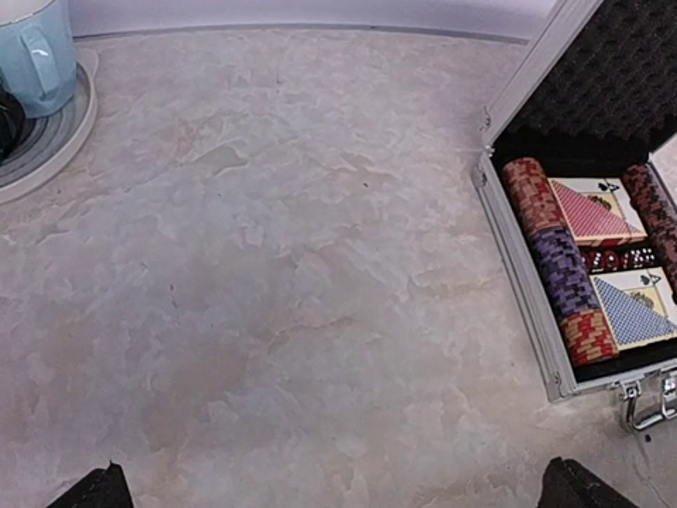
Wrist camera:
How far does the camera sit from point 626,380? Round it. 30 centimeters.
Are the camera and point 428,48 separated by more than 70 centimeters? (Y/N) N.
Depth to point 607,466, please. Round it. 30 centimeters.
